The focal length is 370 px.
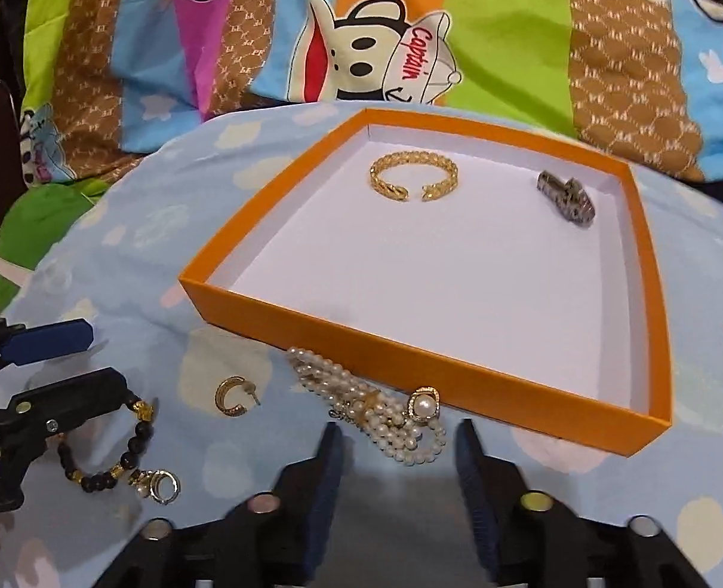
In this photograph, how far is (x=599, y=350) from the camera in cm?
14.1

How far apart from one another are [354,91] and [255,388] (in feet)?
1.213

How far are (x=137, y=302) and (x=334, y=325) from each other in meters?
0.152

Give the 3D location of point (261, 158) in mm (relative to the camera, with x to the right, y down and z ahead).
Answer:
(-86, -116, 294)

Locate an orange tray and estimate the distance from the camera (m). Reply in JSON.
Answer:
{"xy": [445, 368], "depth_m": 0.115}

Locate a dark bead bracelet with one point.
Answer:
(99,461)

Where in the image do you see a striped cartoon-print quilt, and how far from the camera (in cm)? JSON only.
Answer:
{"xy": [397, 30], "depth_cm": 36.2}

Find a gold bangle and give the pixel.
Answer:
[414,177]

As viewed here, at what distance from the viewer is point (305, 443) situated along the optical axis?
0.430 ft

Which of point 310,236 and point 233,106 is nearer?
point 310,236

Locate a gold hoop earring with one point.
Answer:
(234, 396)

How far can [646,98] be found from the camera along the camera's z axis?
10.32 inches

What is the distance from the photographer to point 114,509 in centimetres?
11.8

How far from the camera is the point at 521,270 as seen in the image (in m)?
0.179

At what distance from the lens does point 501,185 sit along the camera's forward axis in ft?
0.761

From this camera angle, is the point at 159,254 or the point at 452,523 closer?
the point at 452,523

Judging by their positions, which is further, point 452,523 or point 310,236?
point 310,236

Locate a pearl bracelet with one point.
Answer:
(385,413)

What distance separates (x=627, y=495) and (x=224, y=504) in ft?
0.509

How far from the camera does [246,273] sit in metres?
0.197

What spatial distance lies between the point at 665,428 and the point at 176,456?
190 millimetres

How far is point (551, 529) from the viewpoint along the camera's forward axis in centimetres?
5.7

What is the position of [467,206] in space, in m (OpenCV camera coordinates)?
(0.064, -0.055, 0.219)
